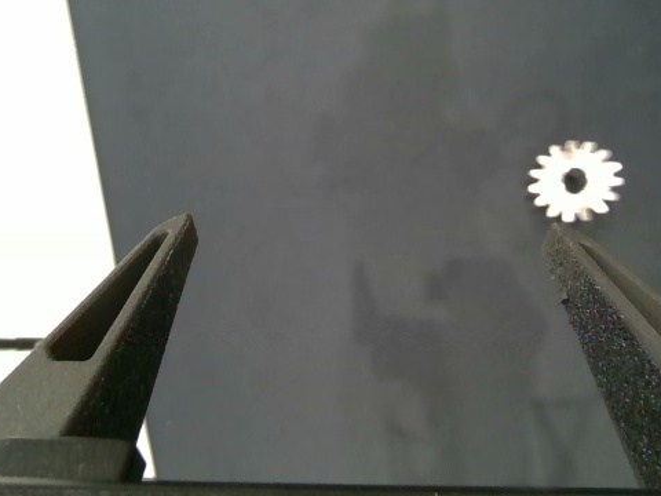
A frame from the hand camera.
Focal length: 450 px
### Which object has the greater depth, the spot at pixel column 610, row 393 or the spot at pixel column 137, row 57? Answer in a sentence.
Out of the spot at pixel column 610, row 393 and the spot at pixel column 137, row 57, the one further from the camera is the spot at pixel column 137, row 57.

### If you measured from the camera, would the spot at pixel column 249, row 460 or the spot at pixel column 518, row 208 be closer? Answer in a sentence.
Measured from the camera, the closer of the spot at pixel column 249, row 460 and the spot at pixel column 518, row 208 is the spot at pixel column 518, row 208.

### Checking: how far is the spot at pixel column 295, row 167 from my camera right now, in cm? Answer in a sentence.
The z-distance from the camera to the spot at pixel column 295, row 167 is 35.5 centimetres.

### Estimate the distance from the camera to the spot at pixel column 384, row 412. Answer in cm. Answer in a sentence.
The depth of the spot at pixel column 384, row 412 is 33.6 centimetres.

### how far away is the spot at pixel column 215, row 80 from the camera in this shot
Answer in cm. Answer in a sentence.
The distance between the camera and the spot at pixel column 215, row 80 comes out to 37.4 centimetres.

